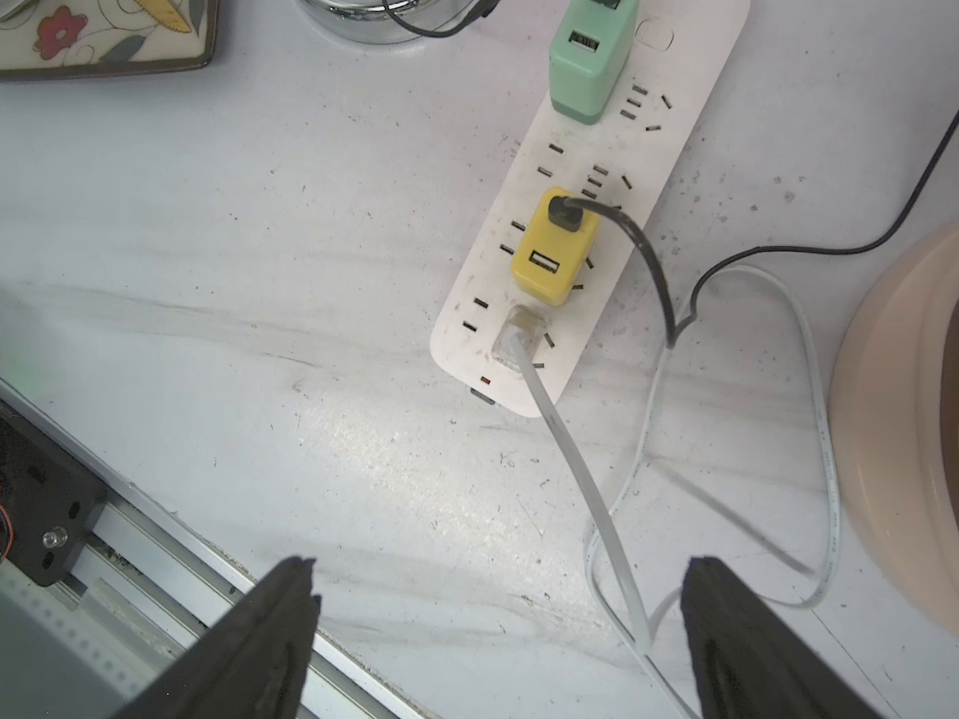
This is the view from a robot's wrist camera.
Is the yellow adapter at x=552, y=250 aligned with the gripper's forward direction to within 0.02 m?
(a) Yes
(b) No
Answer:
(b)
Which lateral direction should the flowered plate at x=85, y=34 be displaced in so that it is horizontally centred in the frame, the camera remaining stationary?
(a) right
(b) left
Answer:
(a)
Is the white power strip at x=611, y=160 down or up from the flowered plate at x=85, y=34 as it appears in the image?
(a) down
(b) up
Answer:
(a)
The location of the plug at x=597, y=28: how do I move the white power strip at x=611, y=160 there, using the camera's left/right, up/down and forward/back?
(a) left 0.015 m / up 0.040 m / back 0.040 m
(b) left 0.015 m / down 0.040 m / back 0.040 m
Answer:
(a)
